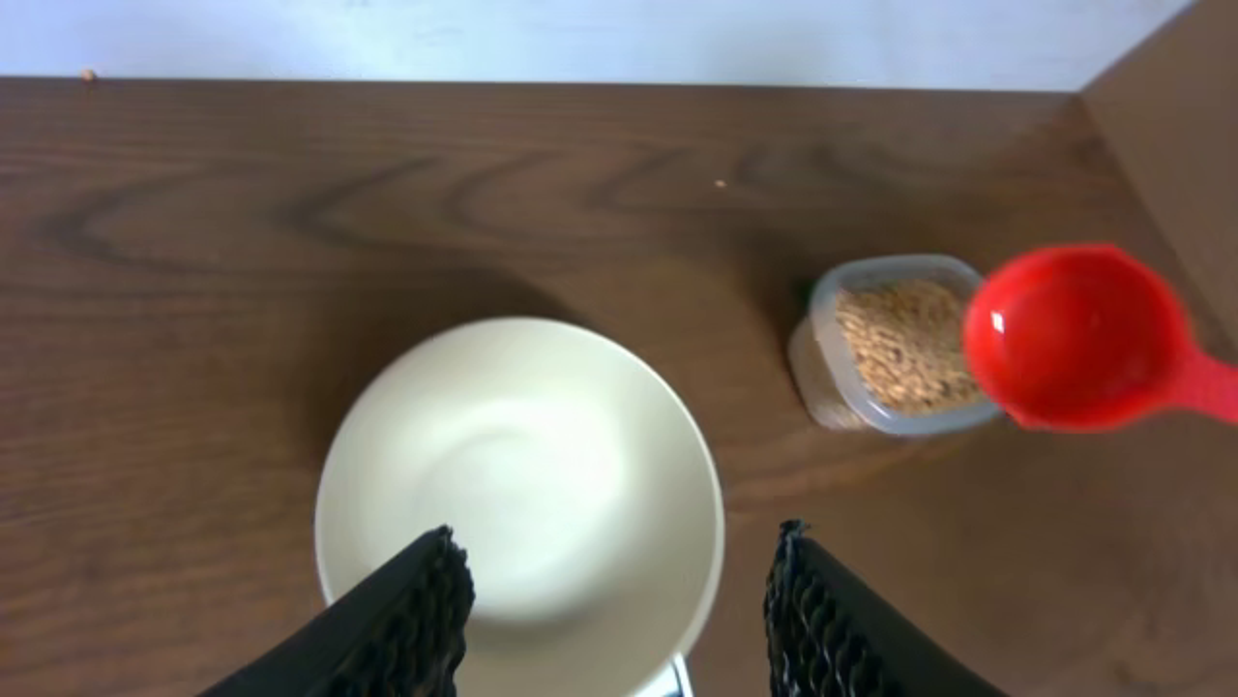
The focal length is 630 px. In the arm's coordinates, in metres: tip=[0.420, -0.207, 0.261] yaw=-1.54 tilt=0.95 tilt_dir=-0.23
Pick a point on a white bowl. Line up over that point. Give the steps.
White bowl: pixel (517, 436)
Where the gripper would land: (441, 624)
Error right in the image ≈ 0.023 m
Error up in the image ≈ 0.089 m
Image right, in the arm's axes = (cos(yaw), sin(yaw)) = (cos(-1.54), sin(-1.54)) = (0.031, -1.000)
Image up, in the arm's axes = (-sin(yaw), cos(yaw)) = (1.000, 0.031)
Move = error right · image right + error up · image up = 0.023 · (0.031, -1.000) + 0.089 · (1.000, 0.031) = (0.090, -0.020) m
Goal = tip + move = (0.420, -0.207) + (0.090, -0.020) = (0.510, -0.227) m
Length of the move = √(0.090² + (-0.020)²) = 0.092 m
Lined up before the move (within 0.02 m)? 0.092 ≥ 0.02, so no
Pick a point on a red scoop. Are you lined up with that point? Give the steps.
Red scoop: pixel (1086, 357)
Where the gripper would land: (441, 624)
Error right in the image ≈ 0.199 m
Error up in the image ≈ 0.088 m
Image right, in the arm's axes = (cos(yaw), sin(yaw)) = (cos(-1.54), sin(-1.54)) = (0.031, -1.000)
Image up, in the arm's axes = (-sin(yaw), cos(yaw)) = (1.000, 0.031)
Move = error right · image right + error up · image up = 0.199 · (0.031, -1.000) + 0.088 · (1.000, 0.031) = (0.094, -0.196) m
Goal = tip + move = (0.420, -0.207) + (0.094, -0.196) = (0.514, -0.403) m
Length of the move = √(0.094² + (-0.196)²) = 0.217 m
Lined up (within 0.02 m)? 0.217 ≥ 0.02, so no
